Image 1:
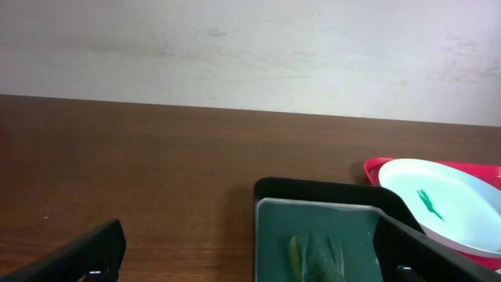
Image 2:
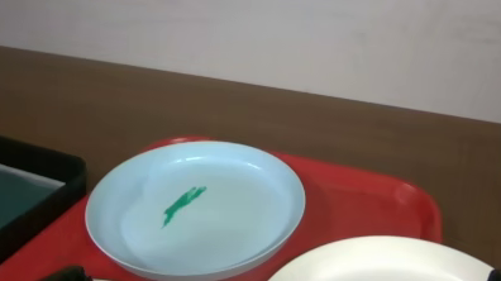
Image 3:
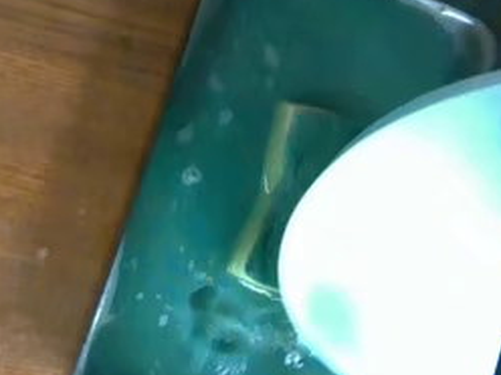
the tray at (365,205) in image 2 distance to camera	0.39 m.
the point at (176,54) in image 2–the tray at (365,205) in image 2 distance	0.43 m.
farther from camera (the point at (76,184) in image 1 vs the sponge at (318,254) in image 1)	The point at (76,184) in image 1.
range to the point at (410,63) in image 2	0.57 m.
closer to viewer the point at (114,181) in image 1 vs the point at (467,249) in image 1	The point at (467,249) in image 1.
